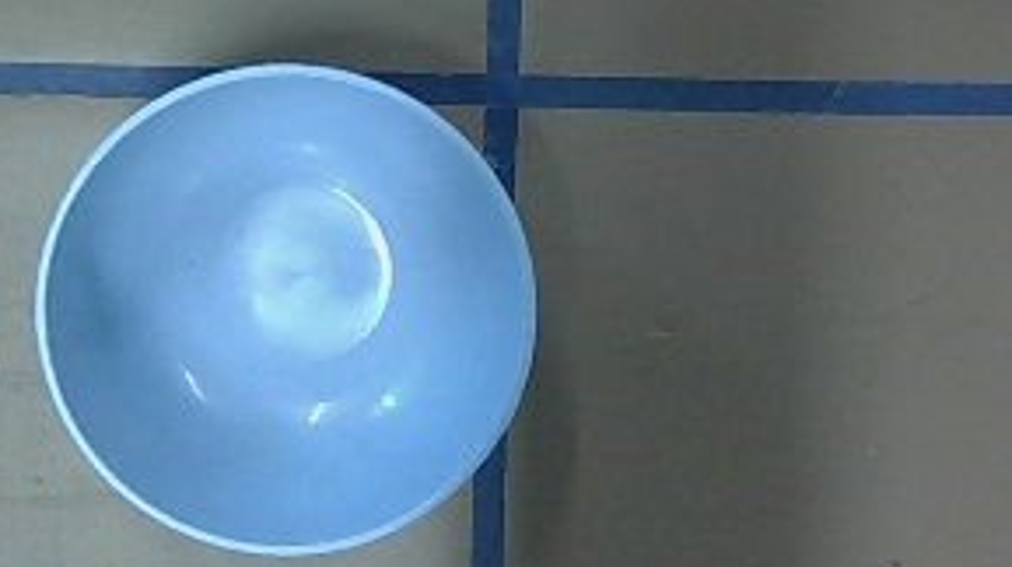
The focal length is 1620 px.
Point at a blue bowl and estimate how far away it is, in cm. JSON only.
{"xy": [285, 309], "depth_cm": 49.5}
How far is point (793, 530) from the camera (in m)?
0.505
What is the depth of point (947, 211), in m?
0.494
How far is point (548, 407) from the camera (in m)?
0.503
